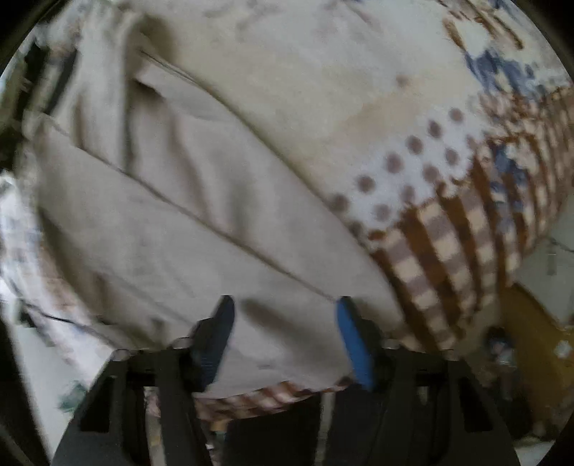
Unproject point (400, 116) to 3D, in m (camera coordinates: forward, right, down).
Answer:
(0.100, 0.067, -0.073)

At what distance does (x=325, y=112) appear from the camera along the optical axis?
112mm

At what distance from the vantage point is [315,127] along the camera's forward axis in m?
0.117

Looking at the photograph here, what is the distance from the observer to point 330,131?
11.6cm

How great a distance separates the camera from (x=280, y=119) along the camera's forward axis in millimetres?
120

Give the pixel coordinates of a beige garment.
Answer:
(179, 201)

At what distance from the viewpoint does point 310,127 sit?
0.118m

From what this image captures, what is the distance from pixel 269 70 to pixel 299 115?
41 millimetres

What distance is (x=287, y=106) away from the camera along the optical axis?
0.117 meters

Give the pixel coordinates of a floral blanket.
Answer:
(359, 72)

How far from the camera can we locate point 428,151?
0.105 meters

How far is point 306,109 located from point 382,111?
0.150 feet

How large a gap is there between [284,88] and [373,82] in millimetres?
56

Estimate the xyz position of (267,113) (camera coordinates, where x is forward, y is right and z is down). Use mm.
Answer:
(120, -12, -81)

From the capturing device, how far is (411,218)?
125mm

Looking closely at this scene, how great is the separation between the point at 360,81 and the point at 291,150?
62 millimetres
